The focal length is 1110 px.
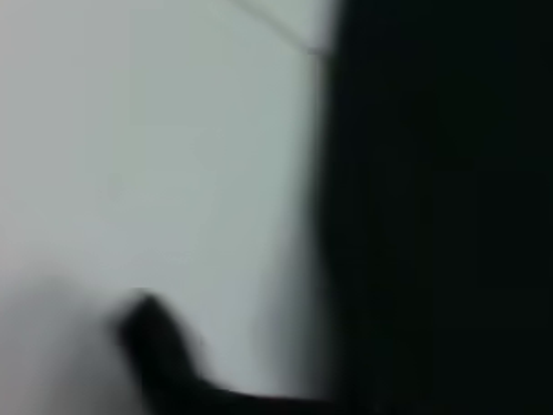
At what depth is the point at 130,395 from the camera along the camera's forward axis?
26.2cm

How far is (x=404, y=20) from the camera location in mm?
431

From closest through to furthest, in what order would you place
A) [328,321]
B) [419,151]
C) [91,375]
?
[91,375], [328,321], [419,151]

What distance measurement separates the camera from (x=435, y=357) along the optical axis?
0.34 metres

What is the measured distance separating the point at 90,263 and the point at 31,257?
0.02m

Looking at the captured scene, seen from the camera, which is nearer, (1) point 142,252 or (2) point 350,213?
(1) point 142,252

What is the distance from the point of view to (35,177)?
27.3 cm

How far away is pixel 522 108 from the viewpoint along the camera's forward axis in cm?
46.2

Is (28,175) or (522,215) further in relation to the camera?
(522,215)

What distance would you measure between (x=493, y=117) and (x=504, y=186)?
0.115 feet

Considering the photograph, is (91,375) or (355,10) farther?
(355,10)

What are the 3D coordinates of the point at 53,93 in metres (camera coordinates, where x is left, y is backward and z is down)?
(0.058, -0.289, -0.030)

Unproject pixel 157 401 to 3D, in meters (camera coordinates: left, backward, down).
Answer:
(0.028, -0.261, 0.045)

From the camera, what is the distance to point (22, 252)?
26.0 centimetres

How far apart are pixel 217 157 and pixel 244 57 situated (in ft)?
0.15

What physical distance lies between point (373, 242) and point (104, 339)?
0.11 m

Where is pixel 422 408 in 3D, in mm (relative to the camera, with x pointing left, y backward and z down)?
(-43, -325, 58)

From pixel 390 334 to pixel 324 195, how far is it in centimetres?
4.7

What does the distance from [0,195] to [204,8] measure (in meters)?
0.11

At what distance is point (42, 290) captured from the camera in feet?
0.85

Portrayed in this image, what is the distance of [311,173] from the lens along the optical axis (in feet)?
1.14

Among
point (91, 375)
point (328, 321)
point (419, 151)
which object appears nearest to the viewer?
point (91, 375)

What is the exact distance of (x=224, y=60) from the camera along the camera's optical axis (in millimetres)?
344
